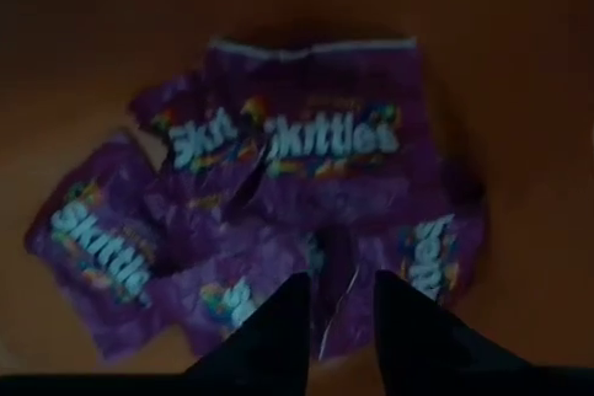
Prompt: If the magenta packet @ (428, 250) tows the purple packet @ (214, 294) behind it, which way is the pair heading in the image, left or right?
Response: Right.

Prompt: Suppose a robot drags the magenta packet @ (428, 250) a little to the left. Relative to the image, is that away from the centre or toward the centre?
Response: Toward the centre.

